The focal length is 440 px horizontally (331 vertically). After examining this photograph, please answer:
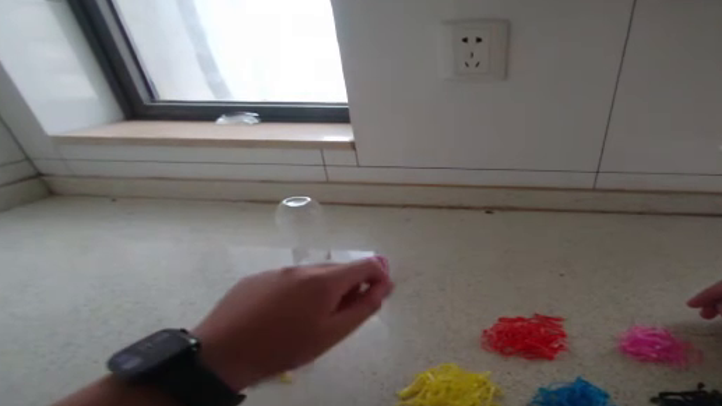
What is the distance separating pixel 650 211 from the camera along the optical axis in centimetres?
58.0

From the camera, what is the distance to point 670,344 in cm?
30.4

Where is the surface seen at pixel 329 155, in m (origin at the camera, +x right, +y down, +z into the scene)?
(-0.043, -0.093, 0.719)

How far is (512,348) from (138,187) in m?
0.739

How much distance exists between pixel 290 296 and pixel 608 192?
0.525 m

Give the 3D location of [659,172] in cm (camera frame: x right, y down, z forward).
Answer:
(42.3, -6.2, 55.8)

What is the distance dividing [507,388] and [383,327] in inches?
5.56

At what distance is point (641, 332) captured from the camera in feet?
1.065

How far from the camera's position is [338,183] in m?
0.723

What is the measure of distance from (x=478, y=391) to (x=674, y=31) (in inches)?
22.02

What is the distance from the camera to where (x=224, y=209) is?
2.537ft

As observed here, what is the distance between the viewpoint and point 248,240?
0.633 meters

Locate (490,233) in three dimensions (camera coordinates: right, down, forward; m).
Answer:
(0.175, 0.054, 0.571)

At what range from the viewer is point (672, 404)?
25.1cm

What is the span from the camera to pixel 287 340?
0.900 ft

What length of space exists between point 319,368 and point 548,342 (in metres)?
0.194

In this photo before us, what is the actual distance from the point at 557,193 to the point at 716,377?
403 millimetres

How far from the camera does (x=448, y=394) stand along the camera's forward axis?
0.295 meters
